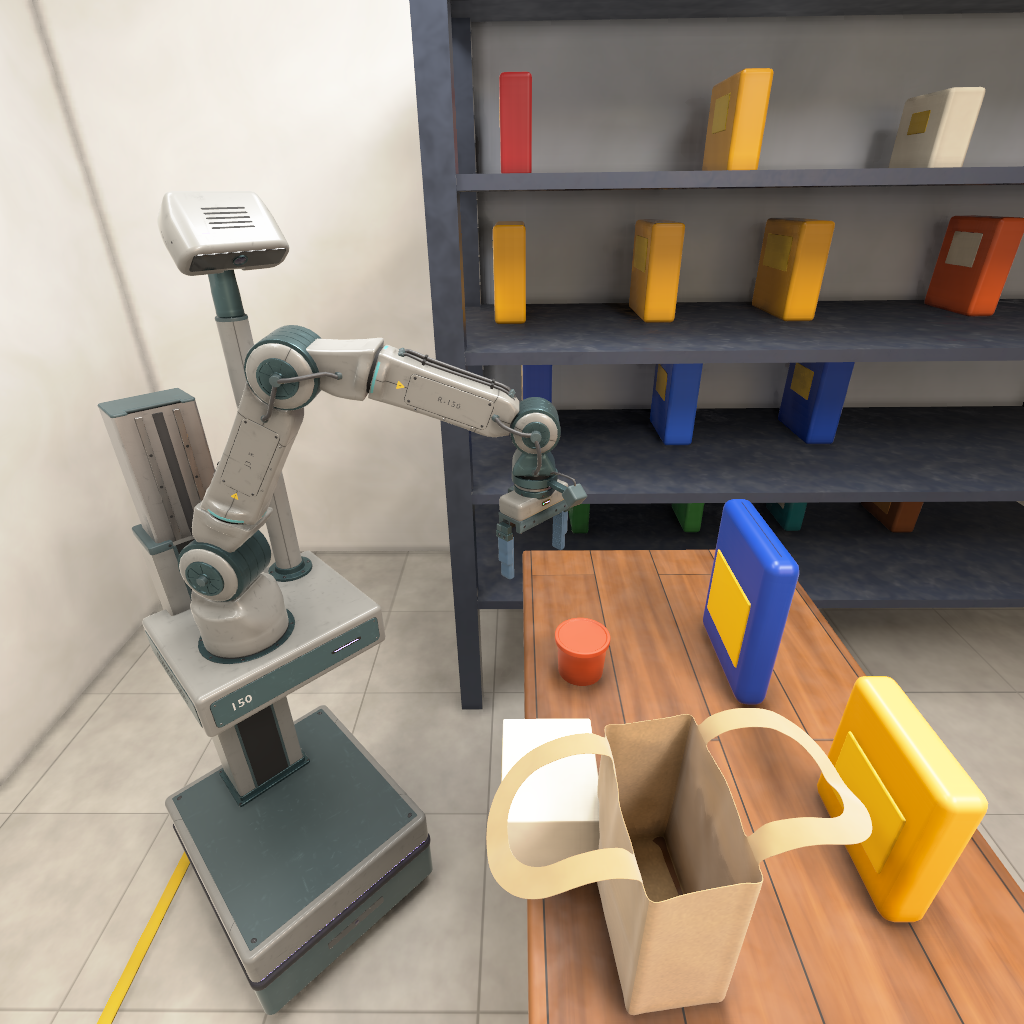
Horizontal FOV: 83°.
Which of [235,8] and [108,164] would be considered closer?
[235,8]

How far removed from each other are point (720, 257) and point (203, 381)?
2.074 m

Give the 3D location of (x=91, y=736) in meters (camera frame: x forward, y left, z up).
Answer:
(1.874, 1.360, -0.726)

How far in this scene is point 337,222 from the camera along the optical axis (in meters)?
2.143

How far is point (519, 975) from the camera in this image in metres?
1.287

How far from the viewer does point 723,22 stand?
163.1 centimetres

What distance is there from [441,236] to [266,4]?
4.364ft

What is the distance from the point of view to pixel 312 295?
2.267 m

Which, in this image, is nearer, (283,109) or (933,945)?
(933,945)

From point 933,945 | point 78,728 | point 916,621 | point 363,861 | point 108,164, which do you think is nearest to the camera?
point 933,945

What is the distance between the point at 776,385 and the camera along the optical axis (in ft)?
6.980

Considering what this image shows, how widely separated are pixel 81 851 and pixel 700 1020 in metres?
1.687

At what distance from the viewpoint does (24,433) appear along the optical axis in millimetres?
1809

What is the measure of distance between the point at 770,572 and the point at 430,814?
125.5 cm

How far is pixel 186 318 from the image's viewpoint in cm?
231.3

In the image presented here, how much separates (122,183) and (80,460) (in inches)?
39.78

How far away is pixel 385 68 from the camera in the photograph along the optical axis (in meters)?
1.921

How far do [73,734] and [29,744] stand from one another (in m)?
0.111

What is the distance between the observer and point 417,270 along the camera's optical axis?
2.220 meters

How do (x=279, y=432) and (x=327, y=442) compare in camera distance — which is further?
(x=327, y=442)

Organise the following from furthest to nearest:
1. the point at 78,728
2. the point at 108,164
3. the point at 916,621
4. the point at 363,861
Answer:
the point at 916,621 → the point at 108,164 → the point at 78,728 → the point at 363,861

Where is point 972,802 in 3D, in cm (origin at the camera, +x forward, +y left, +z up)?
(56.5, -44.9, -28.3)

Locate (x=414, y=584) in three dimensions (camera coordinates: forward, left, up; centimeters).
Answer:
(258.6, 43.5, -32.4)
